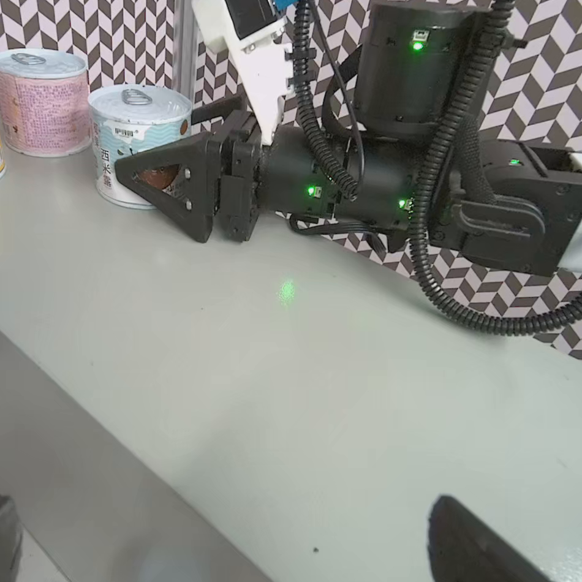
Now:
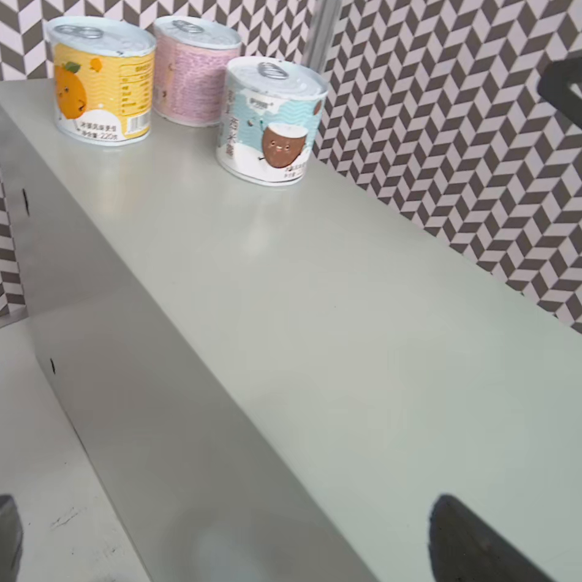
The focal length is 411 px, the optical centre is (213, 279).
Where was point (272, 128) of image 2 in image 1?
moved
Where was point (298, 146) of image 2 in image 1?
moved
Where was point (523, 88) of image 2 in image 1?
hidden
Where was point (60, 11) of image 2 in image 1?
out of view
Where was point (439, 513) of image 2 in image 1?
on the gripper
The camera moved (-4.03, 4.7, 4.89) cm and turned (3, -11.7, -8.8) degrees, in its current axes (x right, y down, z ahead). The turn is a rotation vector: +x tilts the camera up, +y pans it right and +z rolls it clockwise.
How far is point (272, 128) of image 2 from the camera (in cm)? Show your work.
Match in image 1: it moved, so can't triangulate
Estimated depth ≈ 27.8 cm
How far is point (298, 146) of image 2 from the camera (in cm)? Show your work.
Match in image 1: it moved, so can't triangulate
Estimated depth ≈ 29.0 cm
